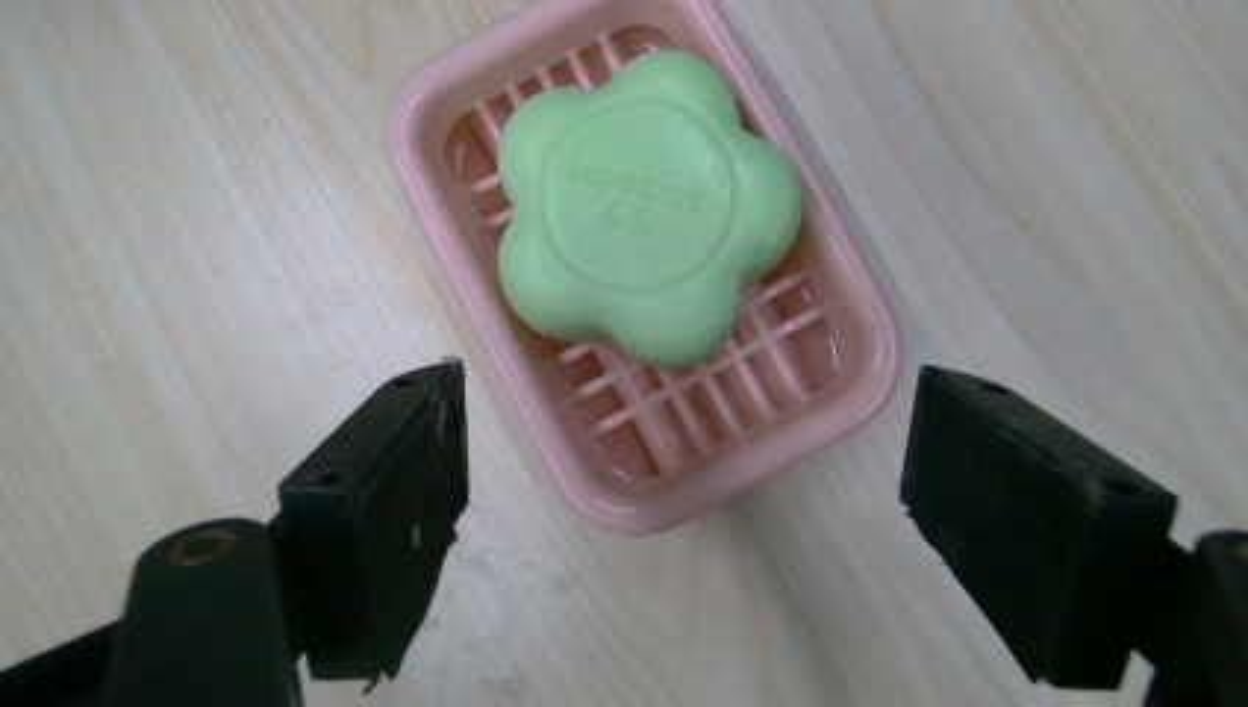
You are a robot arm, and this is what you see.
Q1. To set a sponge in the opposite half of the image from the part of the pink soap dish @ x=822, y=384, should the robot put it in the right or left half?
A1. left

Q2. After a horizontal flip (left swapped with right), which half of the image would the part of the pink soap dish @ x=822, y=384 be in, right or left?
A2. left

